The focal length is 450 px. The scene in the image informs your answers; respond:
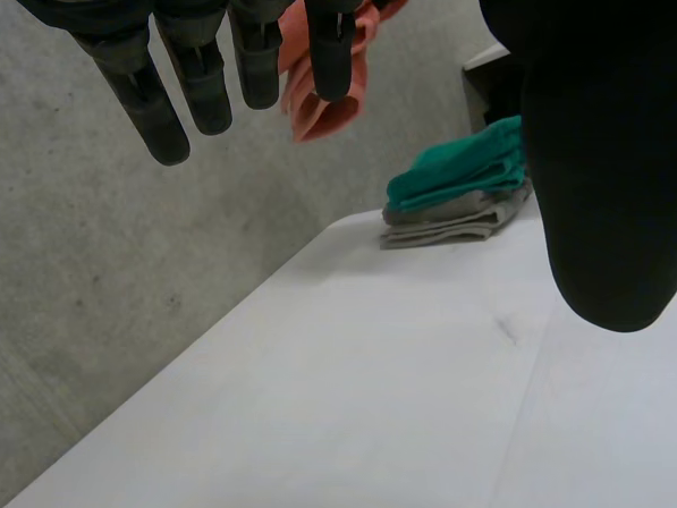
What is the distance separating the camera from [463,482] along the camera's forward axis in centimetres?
29.2

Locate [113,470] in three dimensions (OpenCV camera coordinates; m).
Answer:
(-0.247, 0.237, 0.485)

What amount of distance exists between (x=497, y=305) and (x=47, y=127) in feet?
2.020

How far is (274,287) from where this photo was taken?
79.8cm

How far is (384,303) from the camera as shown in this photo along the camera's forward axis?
1.840 ft

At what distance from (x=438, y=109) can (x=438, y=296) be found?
3.643ft

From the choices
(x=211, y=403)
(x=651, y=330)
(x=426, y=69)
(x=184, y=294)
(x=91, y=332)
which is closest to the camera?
(x=651, y=330)

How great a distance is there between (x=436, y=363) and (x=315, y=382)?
0.131m

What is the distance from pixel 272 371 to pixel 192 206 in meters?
0.360

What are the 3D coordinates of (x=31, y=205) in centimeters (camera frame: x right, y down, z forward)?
(-39.8, -6.2, 57.8)

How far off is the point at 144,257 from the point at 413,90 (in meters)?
0.993

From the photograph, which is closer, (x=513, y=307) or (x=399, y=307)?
(x=513, y=307)

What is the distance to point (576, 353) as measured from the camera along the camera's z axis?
0.352 meters

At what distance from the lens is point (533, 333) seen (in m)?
0.394

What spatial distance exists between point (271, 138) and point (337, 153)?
0.202 metres

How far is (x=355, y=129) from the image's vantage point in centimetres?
112.0

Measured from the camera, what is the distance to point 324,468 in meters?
0.353

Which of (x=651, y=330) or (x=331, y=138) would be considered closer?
(x=651, y=330)

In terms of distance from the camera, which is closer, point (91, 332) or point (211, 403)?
point (211, 403)

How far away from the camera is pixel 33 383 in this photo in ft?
1.836

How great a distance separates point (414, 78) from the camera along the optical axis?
1370 millimetres

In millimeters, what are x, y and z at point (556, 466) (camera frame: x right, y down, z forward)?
(137, 134, 274)

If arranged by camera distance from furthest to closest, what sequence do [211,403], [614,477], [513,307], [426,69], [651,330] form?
[426,69]
[211,403]
[513,307]
[651,330]
[614,477]
